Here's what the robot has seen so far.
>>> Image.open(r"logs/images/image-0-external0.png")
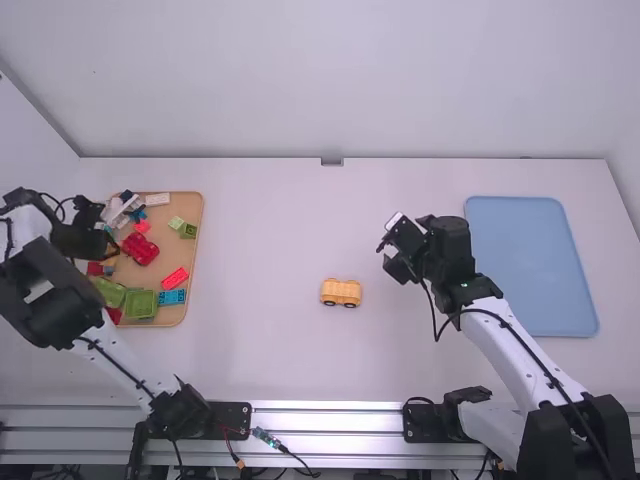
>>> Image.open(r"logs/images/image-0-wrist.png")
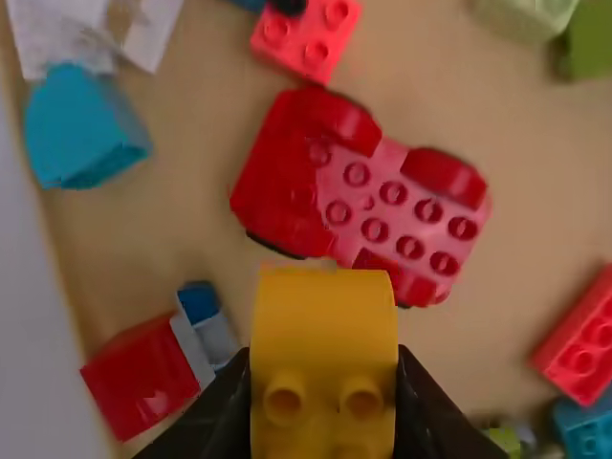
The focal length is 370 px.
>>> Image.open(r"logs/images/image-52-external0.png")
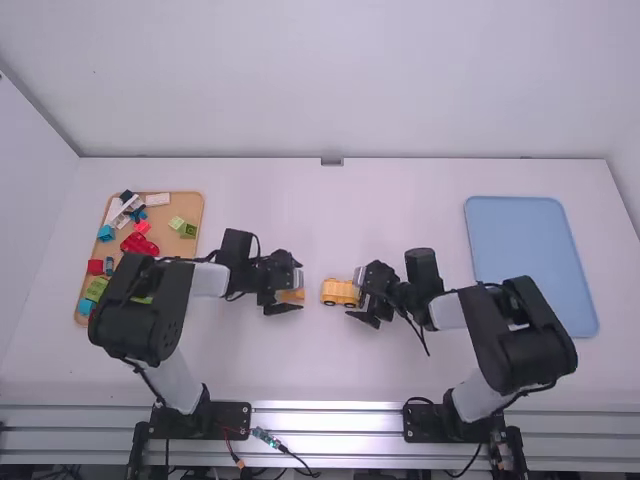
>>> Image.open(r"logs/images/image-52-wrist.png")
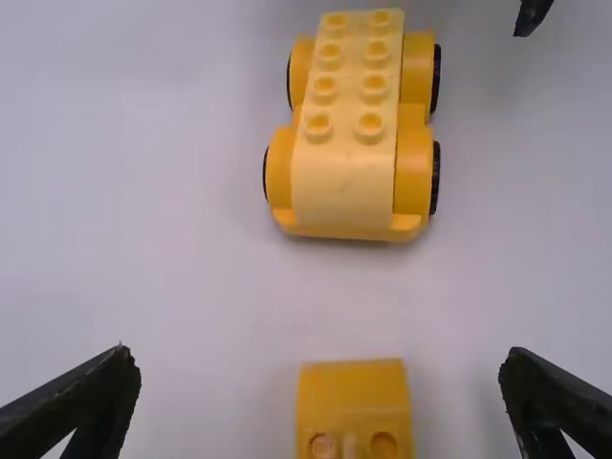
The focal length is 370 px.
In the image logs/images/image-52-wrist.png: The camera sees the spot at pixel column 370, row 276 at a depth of fourteen centimetres.
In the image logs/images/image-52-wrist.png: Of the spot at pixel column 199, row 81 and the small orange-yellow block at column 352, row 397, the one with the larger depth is the spot at pixel column 199, row 81.
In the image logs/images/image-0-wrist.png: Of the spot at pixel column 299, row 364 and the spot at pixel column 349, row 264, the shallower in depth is the spot at pixel column 299, row 364.
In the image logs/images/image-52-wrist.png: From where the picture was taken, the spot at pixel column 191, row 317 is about fourteen centimetres away.
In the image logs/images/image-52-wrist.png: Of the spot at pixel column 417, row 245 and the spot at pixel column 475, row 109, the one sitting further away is the spot at pixel column 475, row 109.
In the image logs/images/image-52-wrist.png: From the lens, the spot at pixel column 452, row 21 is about nineteen centimetres away.
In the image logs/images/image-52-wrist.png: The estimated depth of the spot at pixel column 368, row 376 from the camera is eleven centimetres.
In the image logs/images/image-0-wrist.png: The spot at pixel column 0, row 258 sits fifteen centimetres from the camera.
